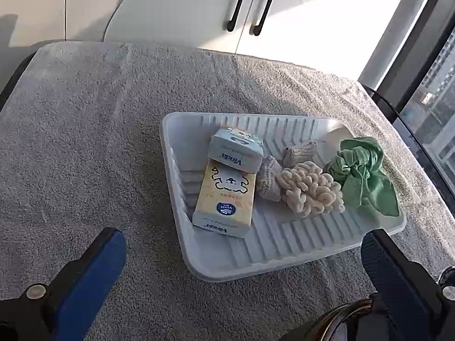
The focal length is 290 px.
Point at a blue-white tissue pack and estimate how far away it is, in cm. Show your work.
Location: (235, 151)
Edge pixels: (210, 140), (263, 158)
Span in the image = sqrt((263 - 210)^2 + (158 - 140)^2) = 56 px
Actual span ≈ 5.4 cm
Distance from the camera = focal length * actual span / span in the image = 290 * 5.4 / 56 = 28.0 cm
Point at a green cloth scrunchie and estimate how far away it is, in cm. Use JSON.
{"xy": [363, 174], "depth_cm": 33.0}
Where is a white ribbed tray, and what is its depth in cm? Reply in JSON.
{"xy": [268, 252], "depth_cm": 26.2}
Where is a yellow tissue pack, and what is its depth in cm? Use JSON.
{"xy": [225, 199], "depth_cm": 26.0}
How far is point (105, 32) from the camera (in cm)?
50.1
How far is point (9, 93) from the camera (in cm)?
30.1
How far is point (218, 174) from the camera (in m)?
0.280
